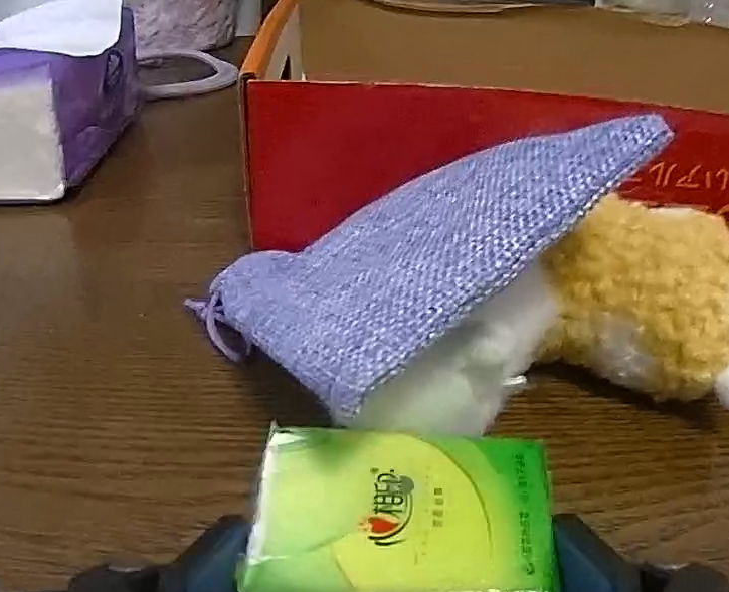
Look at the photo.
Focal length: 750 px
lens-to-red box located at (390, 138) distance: 9.9 inches
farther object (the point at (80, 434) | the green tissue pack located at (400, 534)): The point at (80, 434)
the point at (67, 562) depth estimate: 6.4 inches
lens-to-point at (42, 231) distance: 12.2 inches
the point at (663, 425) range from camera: 8.2 inches
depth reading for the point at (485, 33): 17.7 inches
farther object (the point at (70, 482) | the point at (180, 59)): The point at (180, 59)
